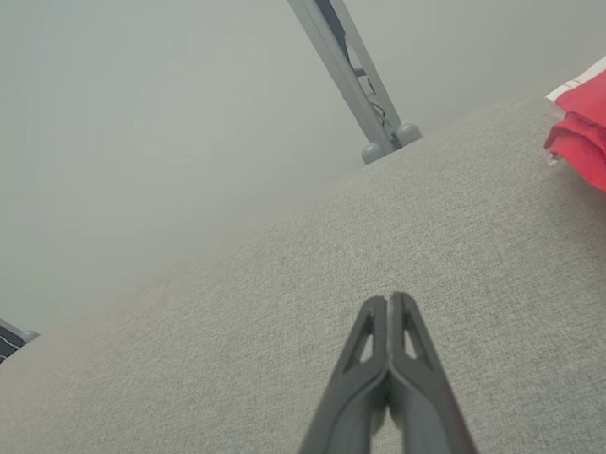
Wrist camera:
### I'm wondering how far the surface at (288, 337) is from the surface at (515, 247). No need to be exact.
153 millimetres.

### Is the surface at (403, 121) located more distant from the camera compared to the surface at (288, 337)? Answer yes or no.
Yes.

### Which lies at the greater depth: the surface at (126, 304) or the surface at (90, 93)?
The surface at (90, 93).

